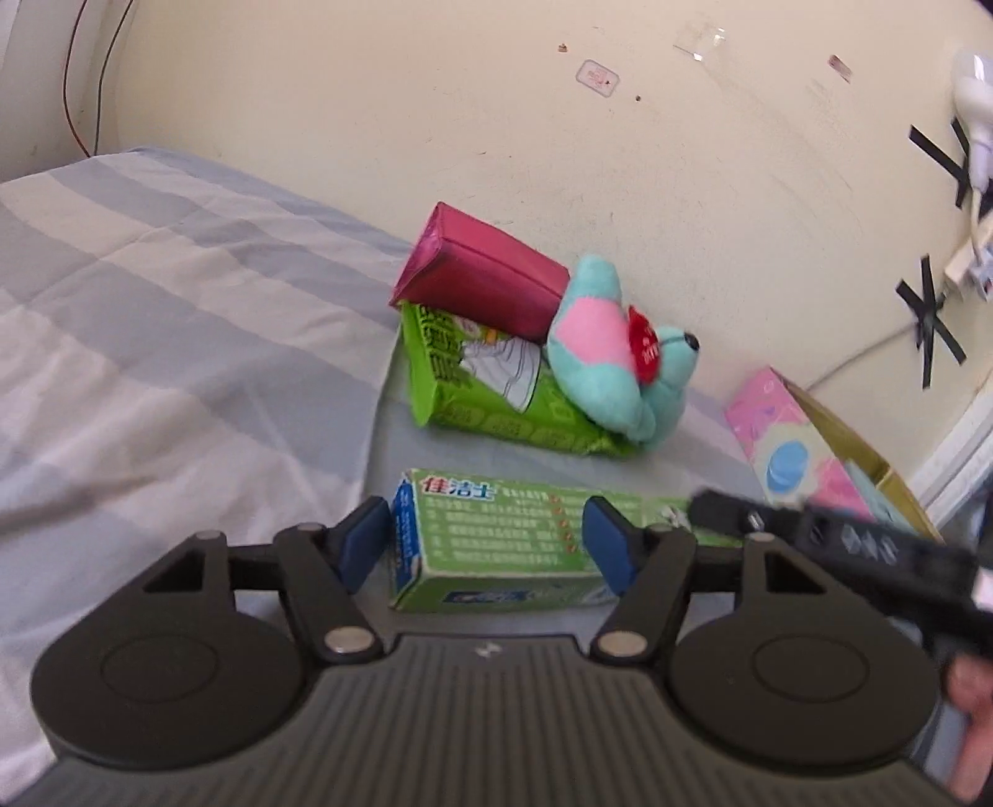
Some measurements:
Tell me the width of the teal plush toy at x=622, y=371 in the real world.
It measures about 5 cm.
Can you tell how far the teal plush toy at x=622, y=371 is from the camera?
The camera is 21 cm from the teal plush toy at x=622, y=371.
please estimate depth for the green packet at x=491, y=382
Maybe 22 cm.
